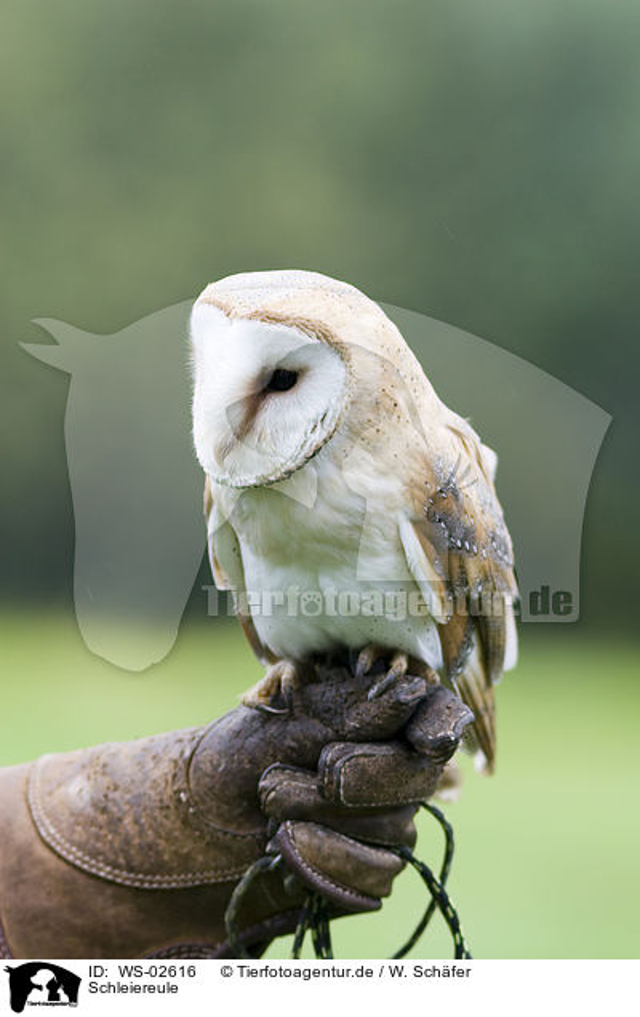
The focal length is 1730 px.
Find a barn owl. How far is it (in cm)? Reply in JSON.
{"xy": [344, 496], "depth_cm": 97.6}
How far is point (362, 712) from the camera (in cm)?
97.5
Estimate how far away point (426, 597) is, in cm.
101.9
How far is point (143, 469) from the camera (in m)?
1.215
